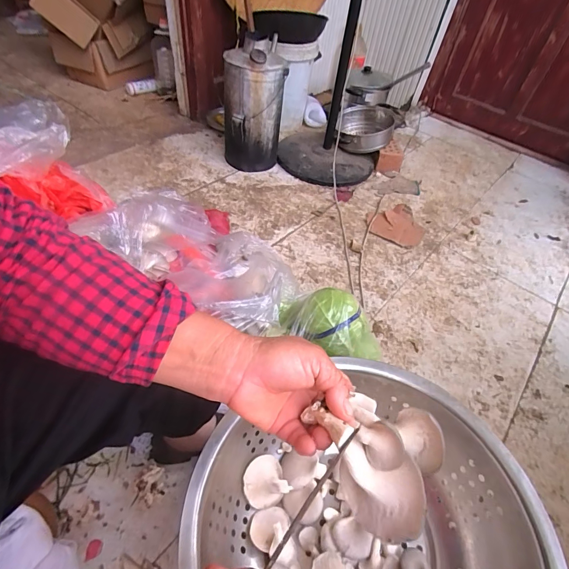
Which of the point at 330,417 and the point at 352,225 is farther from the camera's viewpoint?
the point at 352,225

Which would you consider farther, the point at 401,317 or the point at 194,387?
the point at 401,317

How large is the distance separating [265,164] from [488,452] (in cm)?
117.0

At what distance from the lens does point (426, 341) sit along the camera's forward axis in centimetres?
92.2

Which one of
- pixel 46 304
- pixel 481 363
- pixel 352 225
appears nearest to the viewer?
pixel 46 304

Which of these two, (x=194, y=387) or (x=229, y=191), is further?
(x=229, y=191)

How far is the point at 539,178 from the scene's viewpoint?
148.4 centimetres

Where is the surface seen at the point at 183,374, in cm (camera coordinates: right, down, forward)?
(-8.1, 7.2, 27.8)

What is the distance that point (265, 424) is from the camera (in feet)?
0.948

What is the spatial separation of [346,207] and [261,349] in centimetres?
107.6

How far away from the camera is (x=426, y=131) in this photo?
5.530 feet

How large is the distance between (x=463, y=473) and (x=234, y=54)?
1.213m

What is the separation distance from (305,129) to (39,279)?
1557mm

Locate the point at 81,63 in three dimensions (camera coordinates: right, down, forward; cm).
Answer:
(-87.5, -95.4, 149.2)

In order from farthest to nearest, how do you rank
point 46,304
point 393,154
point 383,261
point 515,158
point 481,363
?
point 515,158, point 393,154, point 383,261, point 481,363, point 46,304

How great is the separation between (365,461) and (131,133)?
59.74 inches

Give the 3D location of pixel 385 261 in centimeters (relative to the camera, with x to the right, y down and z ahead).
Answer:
(32.2, -7.3, 110.5)

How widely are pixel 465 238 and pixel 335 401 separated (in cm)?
113.5

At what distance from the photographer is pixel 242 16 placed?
4.104 ft

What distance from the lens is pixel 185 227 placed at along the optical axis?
80.8 cm

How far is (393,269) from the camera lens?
108.7 centimetres

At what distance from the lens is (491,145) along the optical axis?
5.450 feet

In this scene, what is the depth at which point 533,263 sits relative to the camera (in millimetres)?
1148
